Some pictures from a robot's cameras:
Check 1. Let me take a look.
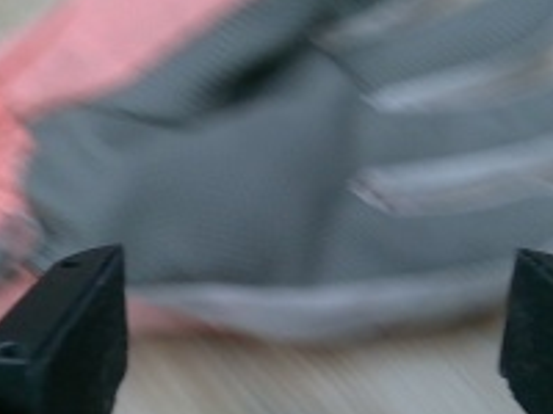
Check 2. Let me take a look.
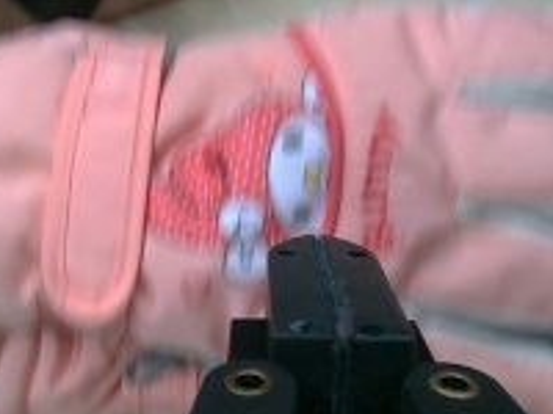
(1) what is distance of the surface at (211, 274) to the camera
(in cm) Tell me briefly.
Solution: I'd estimate 14.3 centimetres.
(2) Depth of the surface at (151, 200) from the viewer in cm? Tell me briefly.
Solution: 14.9 centimetres or so.
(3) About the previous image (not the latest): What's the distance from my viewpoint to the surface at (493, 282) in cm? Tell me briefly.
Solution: I'd say 13.1 centimetres.
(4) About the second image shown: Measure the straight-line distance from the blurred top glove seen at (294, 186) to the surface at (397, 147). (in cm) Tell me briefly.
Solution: They're about 2.7 centimetres apart.
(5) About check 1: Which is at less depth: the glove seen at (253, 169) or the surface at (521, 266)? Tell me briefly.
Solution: The surface at (521, 266), by the look of it.
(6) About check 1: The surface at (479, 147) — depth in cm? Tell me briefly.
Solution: Somewhere near 14.9 centimetres.
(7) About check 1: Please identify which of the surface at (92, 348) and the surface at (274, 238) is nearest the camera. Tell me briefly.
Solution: That would be the surface at (92, 348).
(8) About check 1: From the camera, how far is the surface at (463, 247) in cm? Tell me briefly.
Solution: It's 13.3 centimetres away.
